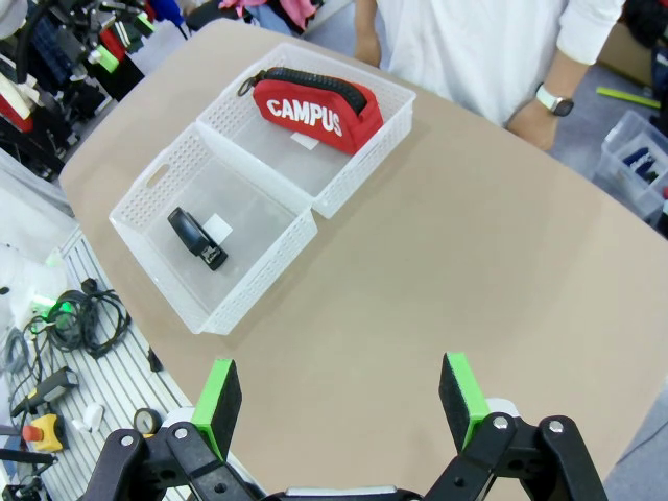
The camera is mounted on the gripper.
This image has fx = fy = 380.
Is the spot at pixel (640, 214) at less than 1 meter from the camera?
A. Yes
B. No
B

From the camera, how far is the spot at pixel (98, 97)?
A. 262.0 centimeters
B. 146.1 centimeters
A

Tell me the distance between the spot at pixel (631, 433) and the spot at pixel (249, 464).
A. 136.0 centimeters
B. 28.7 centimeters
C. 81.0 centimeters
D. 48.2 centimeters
D

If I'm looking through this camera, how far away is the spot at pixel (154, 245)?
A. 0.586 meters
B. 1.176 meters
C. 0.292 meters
A

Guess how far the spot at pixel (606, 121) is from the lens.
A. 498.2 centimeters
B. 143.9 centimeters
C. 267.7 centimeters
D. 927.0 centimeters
B

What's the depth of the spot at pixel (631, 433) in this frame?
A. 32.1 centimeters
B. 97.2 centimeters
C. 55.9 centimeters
A

